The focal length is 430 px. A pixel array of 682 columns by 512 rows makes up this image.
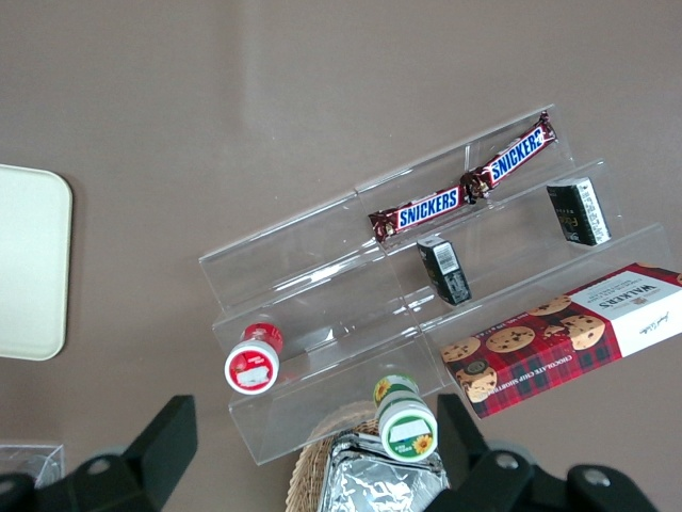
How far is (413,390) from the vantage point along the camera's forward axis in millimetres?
367

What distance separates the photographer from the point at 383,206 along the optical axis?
1.886 feet

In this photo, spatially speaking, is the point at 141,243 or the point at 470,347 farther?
the point at 141,243

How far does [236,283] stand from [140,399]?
21.4 cm

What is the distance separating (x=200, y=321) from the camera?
58.5 cm

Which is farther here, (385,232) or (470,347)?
(385,232)

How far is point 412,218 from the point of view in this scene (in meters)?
0.506

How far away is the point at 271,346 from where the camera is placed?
42.4cm

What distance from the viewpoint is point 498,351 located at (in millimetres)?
397

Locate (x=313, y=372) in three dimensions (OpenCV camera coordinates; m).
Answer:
(-0.039, 0.140, 0.492)

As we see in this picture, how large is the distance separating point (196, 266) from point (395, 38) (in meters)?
0.399

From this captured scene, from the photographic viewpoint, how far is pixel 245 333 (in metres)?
0.462

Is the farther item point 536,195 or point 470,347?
point 536,195

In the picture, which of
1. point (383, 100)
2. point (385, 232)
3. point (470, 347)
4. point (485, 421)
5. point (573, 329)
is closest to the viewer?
point (573, 329)

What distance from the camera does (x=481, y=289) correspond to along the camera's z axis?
59.7cm

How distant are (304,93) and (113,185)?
276mm

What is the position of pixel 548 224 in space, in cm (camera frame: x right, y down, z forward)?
(28.2, -4.0, 59.6)

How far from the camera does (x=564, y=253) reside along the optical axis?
22.99 inches

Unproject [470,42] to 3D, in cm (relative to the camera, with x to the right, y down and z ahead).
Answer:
(16.1, -27.6, 55.7)

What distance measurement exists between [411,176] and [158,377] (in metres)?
0.447

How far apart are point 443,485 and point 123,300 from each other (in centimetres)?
48.5

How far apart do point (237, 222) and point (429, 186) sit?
0.266 metres

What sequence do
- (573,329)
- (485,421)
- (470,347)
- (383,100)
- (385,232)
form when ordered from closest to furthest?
1. (573,329)
2. (470,347)
3. (385,232)
4. (383,100)
5. (485,421)
